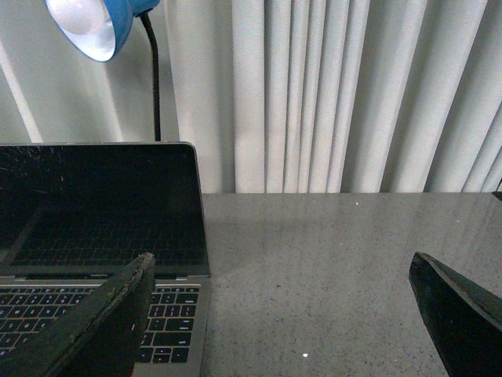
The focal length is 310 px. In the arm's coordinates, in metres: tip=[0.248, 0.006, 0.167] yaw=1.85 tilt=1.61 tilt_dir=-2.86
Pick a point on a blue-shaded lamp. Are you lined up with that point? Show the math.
Blue-shaded lamp: pixel (99, 24)
Spot straight below the gripper: below the picture
Error right in the picture ≈ -0.184 m
Error up in the picture ≈ 0.328 m
Picture right, in the arm's axes = (cos(yaw), sin(yaw)) = (cos(1.85), sin(1.85)) = (-0.276, 0.961)
Picture up, in the arm's axes = (-sin(yaw), cos(yaw)) = (-0.961, -0.276)
Move = error right · picture right + error up · picture up = -0.184 · (-0.276, 0.961) + 0.328 · (-0.961, -0.276) = (-0.264, -0.267) m
New position = tip + move = (0.248, 0.006) + (-0.264, -0.267) = (-0.016, -0.261) m
Length of the move = √((-0.264)² + (-0.267)²) = 0.375 m
Lined up (within 0.02 m)? 0.375 ≥ 0.02, so no
